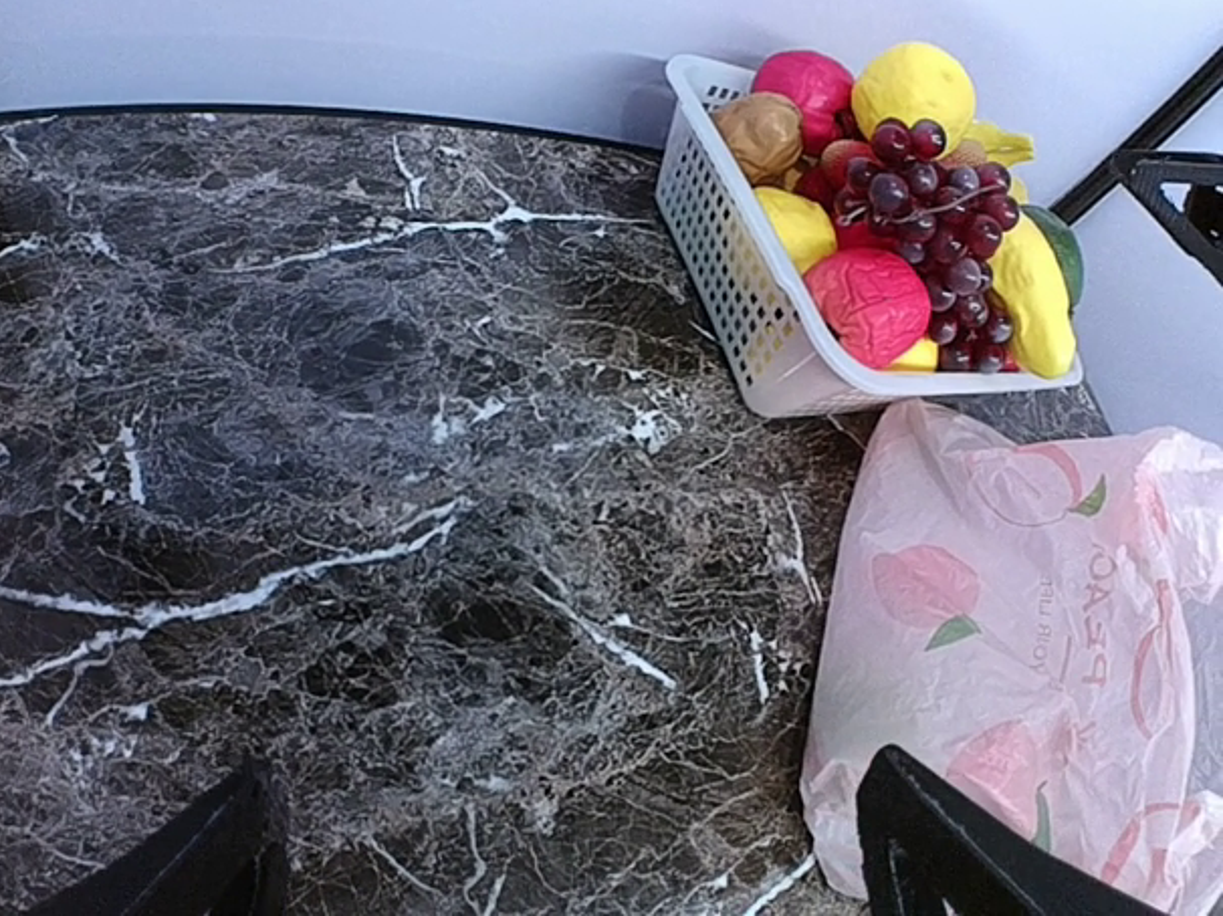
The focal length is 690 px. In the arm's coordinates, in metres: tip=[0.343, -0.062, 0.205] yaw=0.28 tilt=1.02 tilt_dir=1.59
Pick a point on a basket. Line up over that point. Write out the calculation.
Basket: pixel (729, 281)
Going straight down, the gripper lands at: (387, 803)
Gap right in the image ~ 0.163 m
Gap up in the image ~ 0.285 m
Image right, in the arm's axes = (cos(yaw), sin(yaw)) = (cos(0.28), sin(0.28)) = (0.961, 0.276)
Image up, in the arm's axes = (-sin(yaw), cos(yaw)) = (-0.276, 0.961)
Move = gap right * image right + gap up * image up = 0.163 * (0.961, 0.276) + 0.285 * (-0.276, 0.961) = (0.078, 0.319) m
Goal = tip + move = (0.343, -0.062) + (0.078, 0.319) = (0.421, 0.257) m
Distance to move = sqrt(0.078**2 + 0.319**2) = 0.328 m
Already lined up (within 0.02 m)? 0.328 >= 0.02, so no
